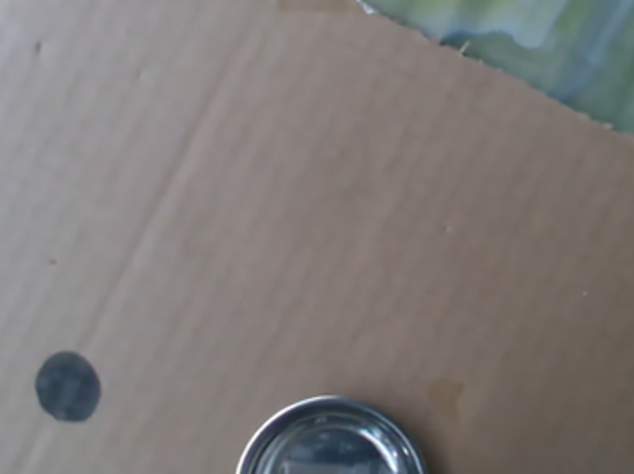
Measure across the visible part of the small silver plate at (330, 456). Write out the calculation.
Physical size: about 5.7 cm
Edges: (239, 469), (420, 457)
Size in the image = sqrt((420 - 239)^2 + (469 - 457)^2) = 181 px
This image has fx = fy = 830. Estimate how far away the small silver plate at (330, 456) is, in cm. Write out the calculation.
Distance from the camera = focal length * physical size / size in the image = 830 * 5.7 / 181 = 26.1 cm
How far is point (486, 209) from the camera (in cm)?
27.1
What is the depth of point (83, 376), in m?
0.268
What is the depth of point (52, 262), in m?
0.269
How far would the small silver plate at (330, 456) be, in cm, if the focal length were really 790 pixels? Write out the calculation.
Distance from the camera = focal length * physical size / size in the image = 790 * 5.7 / 181 = 24.9 cm
